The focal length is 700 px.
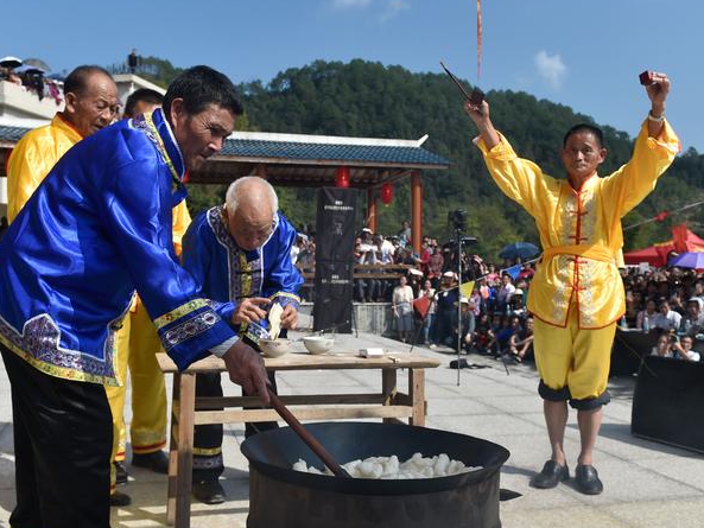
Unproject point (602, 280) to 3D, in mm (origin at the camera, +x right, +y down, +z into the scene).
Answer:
(1319, 88, 3678)

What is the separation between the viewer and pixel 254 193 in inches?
121

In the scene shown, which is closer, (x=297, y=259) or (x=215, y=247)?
(x=215, y=247)

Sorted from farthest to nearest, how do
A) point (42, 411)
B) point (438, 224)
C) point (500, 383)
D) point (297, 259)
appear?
1. point (438, 224)
2. point (297, 259)
3. point (500, 383)
4. point (42, 411)

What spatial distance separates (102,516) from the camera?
87.0 inches

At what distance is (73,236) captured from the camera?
7.00ft

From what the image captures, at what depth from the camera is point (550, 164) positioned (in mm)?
63659

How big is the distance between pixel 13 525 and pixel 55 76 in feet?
64.2

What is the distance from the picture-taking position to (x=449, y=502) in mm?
1766

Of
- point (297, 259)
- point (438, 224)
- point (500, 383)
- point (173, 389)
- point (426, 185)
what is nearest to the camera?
point (173, 389)

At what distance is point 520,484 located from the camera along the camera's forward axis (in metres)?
3.70

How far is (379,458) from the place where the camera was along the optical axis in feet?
7.40

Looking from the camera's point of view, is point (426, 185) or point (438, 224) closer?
point (438, 224)

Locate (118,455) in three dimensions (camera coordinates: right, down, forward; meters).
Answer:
(-1.14, 0.93, 3.38)

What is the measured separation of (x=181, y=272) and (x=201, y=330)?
0.21 meters

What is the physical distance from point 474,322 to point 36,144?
9.27 meters

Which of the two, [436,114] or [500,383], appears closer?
[500,383]

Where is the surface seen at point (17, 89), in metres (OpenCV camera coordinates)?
(-14.55, -7.58, 30.18)

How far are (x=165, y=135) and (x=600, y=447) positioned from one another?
3.63 meters

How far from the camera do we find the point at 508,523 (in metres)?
3.09

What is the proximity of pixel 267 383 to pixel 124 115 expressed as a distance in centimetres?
266

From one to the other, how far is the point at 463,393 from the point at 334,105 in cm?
5694

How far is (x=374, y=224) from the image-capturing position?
20.2m
